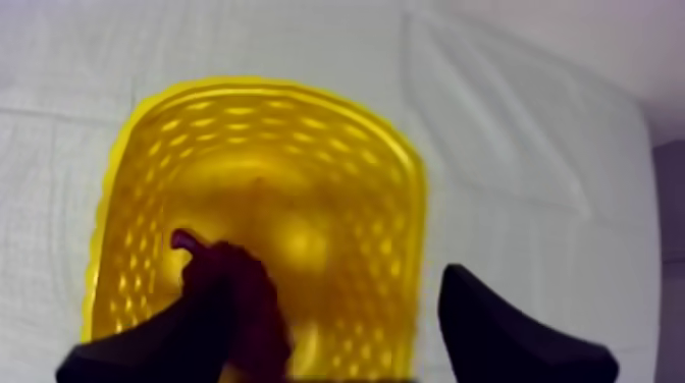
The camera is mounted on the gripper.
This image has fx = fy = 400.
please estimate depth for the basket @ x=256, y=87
approximately 22.0 cm
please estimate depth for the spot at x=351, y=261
approximately 28.1 cm
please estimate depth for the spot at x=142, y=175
approximately 20.7 cm
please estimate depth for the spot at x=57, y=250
approximately 24.8 cm
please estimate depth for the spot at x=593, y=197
approximately 43.7 cm
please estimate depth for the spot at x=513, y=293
approximately 36.8 cm
